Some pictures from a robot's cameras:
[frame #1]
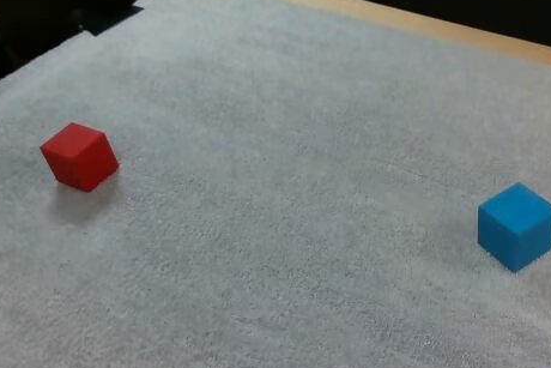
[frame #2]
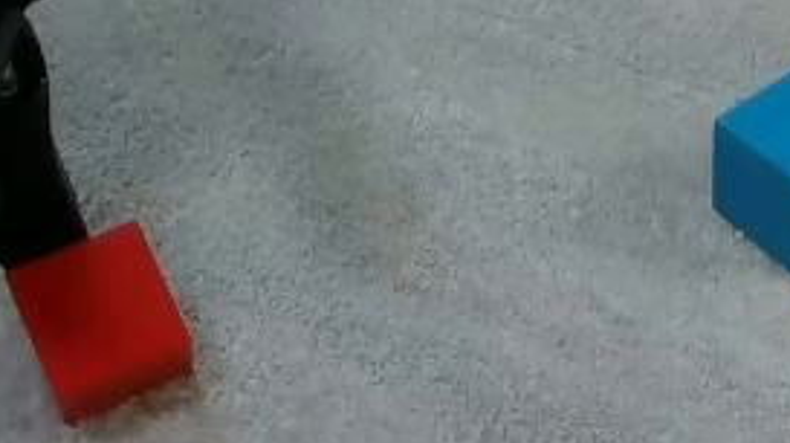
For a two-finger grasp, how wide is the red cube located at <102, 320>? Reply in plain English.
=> That'd be about 0.041 metres.
